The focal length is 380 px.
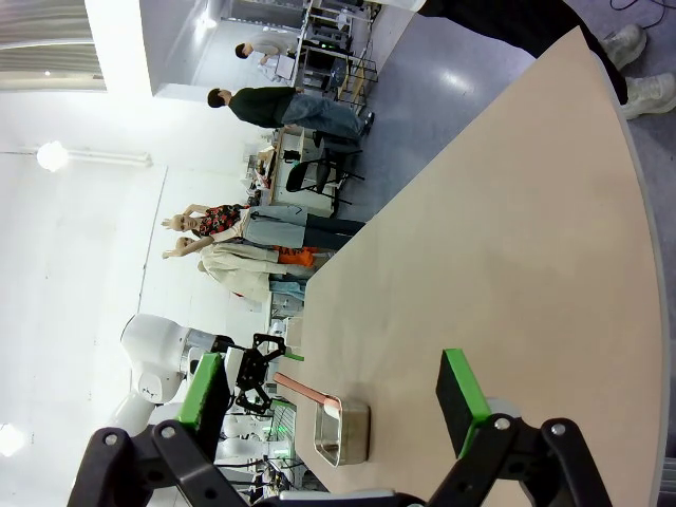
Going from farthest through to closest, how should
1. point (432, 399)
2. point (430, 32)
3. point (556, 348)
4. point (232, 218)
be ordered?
point (232, 218) → point (430, 32) → point (432, 399) → point (556, 348)

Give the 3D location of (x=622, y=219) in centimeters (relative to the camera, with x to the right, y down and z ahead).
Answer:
(20.9, -3.0, 22.9)

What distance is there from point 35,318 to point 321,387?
5.086 m

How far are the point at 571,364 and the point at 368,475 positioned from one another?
1.508 ft

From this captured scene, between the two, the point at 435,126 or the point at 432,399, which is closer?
the point at 432,399

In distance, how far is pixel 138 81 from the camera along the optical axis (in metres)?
3.668

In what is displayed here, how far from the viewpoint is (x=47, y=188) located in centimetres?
437.0

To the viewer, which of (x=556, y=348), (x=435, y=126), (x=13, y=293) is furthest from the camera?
(x=13, y=293)

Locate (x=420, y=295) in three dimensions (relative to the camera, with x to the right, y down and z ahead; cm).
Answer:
(11.3, 5.0, 53.0)

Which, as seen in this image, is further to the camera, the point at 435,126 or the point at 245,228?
the point at 245,228

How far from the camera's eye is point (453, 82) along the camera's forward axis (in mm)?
2067

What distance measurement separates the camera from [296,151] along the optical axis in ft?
14.152

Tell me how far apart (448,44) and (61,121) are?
16.045 ft

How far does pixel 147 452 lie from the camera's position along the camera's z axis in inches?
3.19

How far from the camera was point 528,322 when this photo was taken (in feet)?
1.046

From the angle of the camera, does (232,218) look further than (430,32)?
Yes

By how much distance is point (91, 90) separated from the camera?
12.383ft

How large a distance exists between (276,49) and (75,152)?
3279 millimetres

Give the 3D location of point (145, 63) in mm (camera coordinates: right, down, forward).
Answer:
(-2122, -2126, 3425)

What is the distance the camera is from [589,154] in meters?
0.265

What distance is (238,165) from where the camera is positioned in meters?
5.094

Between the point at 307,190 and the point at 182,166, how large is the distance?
225.4cm
